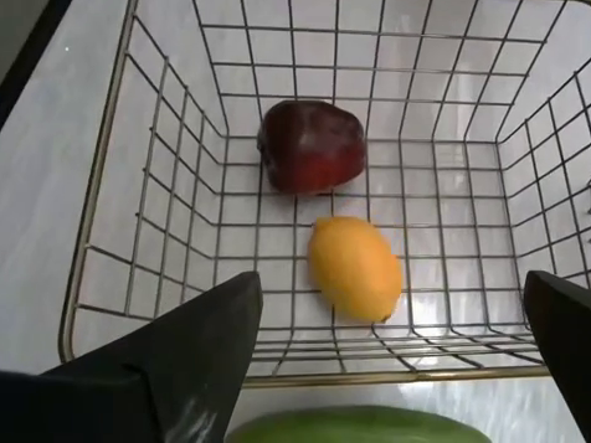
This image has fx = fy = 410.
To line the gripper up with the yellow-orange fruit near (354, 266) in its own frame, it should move 1.2 cm left and 6.2 cm down.
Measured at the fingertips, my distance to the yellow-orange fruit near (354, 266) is 15.1 cm.
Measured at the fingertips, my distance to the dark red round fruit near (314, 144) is 18.3 cm.
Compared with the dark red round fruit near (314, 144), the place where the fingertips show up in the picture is lower.
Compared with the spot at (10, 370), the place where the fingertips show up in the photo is higher.
